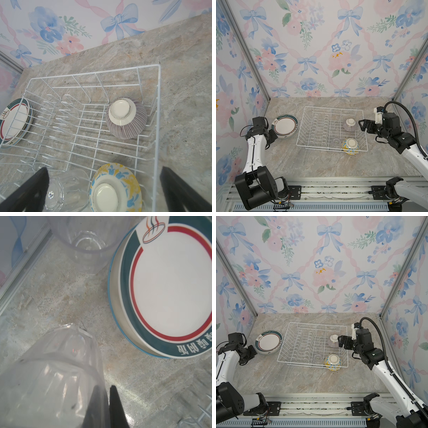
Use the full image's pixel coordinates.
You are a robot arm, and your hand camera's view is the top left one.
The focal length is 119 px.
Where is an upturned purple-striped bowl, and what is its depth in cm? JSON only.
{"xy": [125, 117], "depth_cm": 27.6}
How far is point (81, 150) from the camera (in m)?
0.378
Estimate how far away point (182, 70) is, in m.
0.346
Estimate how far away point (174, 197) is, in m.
0.080
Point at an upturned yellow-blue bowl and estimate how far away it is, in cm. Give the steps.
Location: (115, 187)
Opposite edges: (89, 187), (140, 187)
Size in pixels = 140 - 89 = 51 px
True size ~ 10.8 cm
Distance from the camera = focal length * true size / size in pixels = 119 * 10.8 / 51 = 25.2 cm
